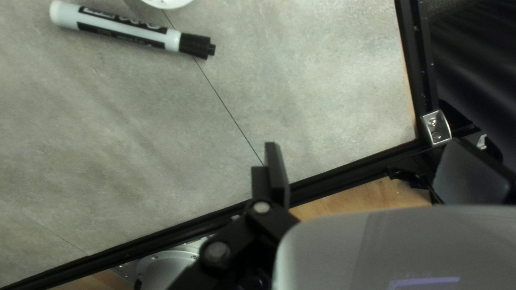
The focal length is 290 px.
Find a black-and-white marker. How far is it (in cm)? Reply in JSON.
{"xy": [129, 27], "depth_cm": 21.5}
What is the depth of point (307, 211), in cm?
37.0
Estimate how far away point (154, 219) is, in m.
0.373
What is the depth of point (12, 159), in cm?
31.0
